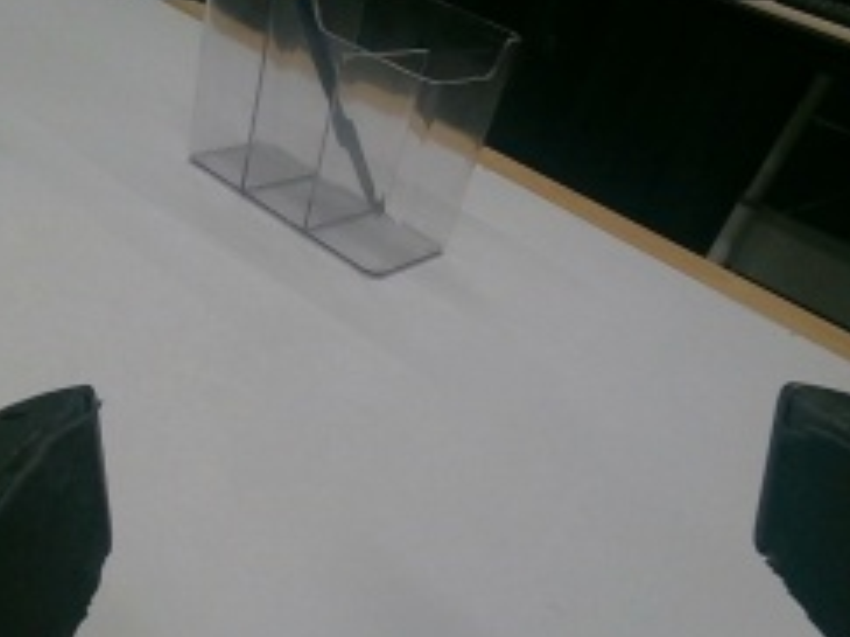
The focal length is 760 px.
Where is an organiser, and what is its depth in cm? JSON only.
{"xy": [348, 110], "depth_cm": 30.3}
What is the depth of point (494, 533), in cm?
22.5
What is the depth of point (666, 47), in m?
1.61
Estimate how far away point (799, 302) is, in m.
1.61
